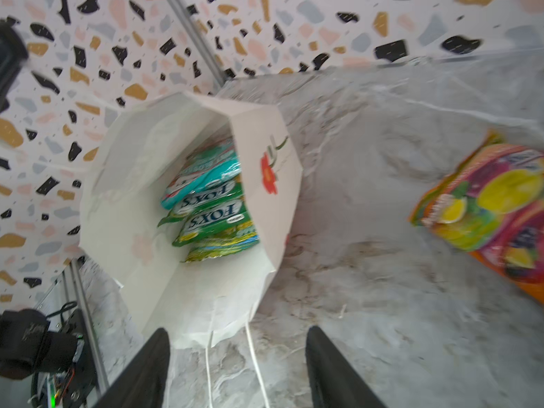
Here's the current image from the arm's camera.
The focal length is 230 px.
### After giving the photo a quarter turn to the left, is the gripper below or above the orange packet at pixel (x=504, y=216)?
below

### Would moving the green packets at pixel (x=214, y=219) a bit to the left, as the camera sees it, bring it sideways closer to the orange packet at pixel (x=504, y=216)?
no

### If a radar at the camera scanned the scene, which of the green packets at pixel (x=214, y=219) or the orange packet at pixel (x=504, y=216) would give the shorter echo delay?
the orange packet

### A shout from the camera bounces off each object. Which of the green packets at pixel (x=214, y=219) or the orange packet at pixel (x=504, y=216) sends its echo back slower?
the green packets

